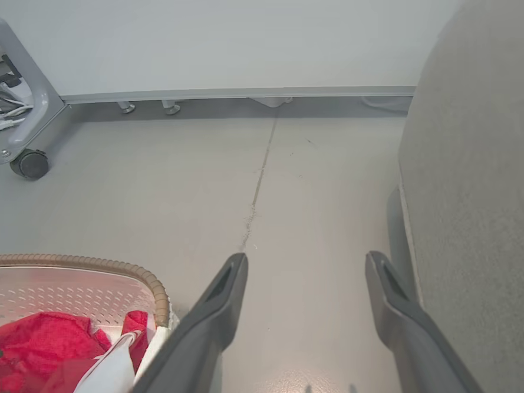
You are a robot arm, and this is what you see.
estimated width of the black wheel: 59 mm
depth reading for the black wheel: 546 mm
